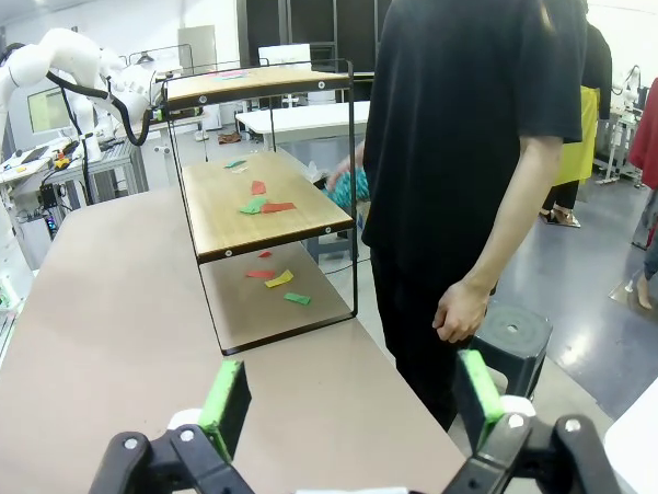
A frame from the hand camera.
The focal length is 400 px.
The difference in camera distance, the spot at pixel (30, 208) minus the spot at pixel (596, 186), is -119.6 cm.
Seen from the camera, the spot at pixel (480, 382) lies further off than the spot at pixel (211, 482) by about 3.5 cm.
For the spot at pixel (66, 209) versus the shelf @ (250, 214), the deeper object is the spot at pixel (66, 209).
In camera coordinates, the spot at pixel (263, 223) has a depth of 51.0 cm.
